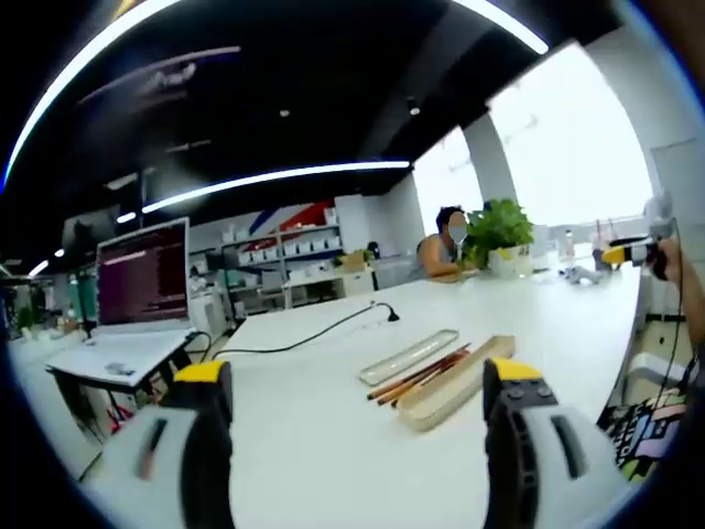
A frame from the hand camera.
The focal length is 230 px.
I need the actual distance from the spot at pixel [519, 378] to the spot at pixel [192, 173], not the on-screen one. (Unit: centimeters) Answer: 402.9
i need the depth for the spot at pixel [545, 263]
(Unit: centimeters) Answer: 93.0
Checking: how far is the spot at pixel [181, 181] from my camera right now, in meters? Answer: 2.758
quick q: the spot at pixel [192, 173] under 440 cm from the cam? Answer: yes
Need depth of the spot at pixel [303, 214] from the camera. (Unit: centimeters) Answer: 511.7
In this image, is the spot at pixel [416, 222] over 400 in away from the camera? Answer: no
